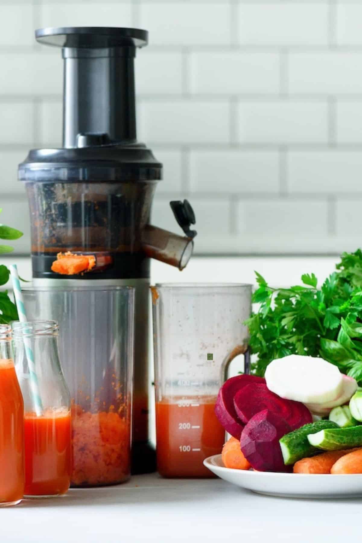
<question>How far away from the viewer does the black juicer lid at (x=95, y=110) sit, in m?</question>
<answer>1.32 metres</answer>
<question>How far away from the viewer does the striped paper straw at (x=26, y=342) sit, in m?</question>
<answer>1.13 metres</answer>
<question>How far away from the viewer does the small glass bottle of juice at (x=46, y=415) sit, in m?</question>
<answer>1.13 metres</answer>
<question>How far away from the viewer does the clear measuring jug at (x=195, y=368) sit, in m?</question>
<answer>1.24 metres</answer>
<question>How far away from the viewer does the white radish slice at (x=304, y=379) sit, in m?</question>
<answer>1.15 metres</answer>
